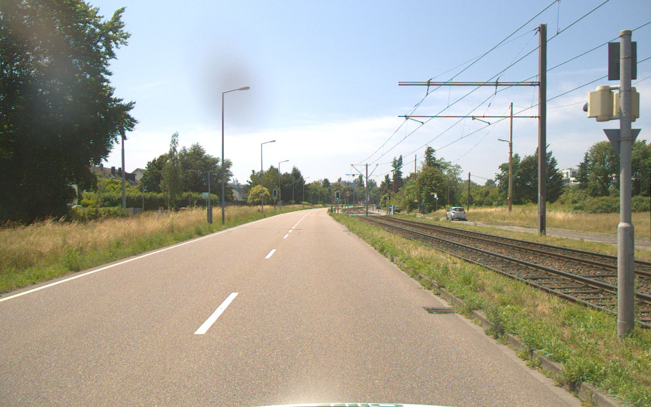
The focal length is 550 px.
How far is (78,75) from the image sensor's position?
108ft

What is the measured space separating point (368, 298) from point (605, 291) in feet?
20.3

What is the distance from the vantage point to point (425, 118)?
27.4 metres

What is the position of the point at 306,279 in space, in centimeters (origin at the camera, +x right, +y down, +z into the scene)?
(-51, 157, 1131)

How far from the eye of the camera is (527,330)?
593cm

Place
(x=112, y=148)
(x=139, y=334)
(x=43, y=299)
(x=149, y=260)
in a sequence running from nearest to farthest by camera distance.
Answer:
1. (x=139, y=334)
2. (x=43, y=299)
3. (x=149, y=260)
4. (x=112, y=148)

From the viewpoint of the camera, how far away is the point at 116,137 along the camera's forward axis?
3398cm

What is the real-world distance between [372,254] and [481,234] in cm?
1749

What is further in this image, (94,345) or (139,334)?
(139,334)

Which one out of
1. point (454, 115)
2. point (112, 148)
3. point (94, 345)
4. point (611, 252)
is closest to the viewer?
point (94, 345)

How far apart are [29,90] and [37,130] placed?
2.11m

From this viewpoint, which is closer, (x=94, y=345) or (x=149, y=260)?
(x=94, y=345)

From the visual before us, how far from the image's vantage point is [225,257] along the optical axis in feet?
52.0

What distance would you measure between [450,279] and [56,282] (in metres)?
7.63

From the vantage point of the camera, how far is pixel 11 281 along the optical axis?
987 centimetres

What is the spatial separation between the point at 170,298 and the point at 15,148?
88.0 feet

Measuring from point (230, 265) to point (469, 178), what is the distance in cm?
6308

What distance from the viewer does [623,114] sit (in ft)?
19.6

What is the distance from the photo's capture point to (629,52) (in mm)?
5929

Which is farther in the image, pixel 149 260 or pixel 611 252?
pixel 611 252

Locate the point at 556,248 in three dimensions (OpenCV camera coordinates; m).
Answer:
(9.23, 1.89, 22.38)

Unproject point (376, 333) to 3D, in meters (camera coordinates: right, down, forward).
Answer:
(0.56, 1.54, 6.65)

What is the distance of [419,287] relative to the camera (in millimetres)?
10434
